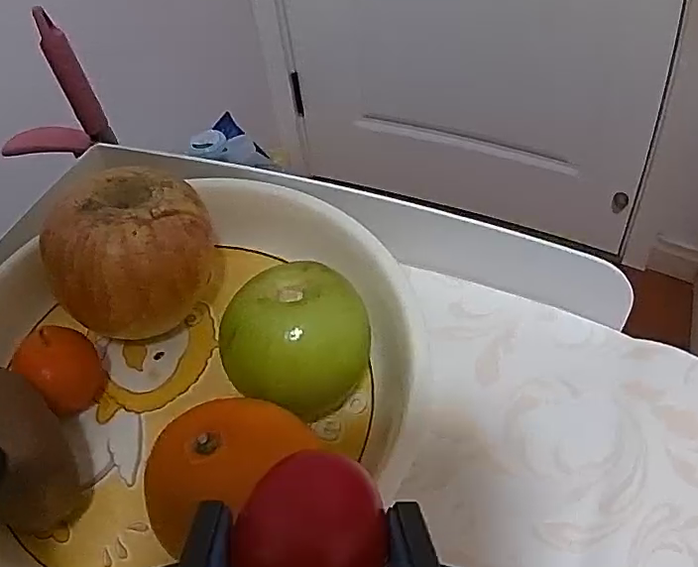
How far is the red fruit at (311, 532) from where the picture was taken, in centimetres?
Estimated at 10.2 cm.
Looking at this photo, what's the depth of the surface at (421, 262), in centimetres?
25.9 cm.
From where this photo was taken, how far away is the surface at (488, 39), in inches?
I'd say 40.9 in.
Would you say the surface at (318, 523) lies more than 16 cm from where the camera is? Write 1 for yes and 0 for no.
0
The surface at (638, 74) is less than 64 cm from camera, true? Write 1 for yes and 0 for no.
0
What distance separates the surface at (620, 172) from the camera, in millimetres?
Roughly 1113 mm.
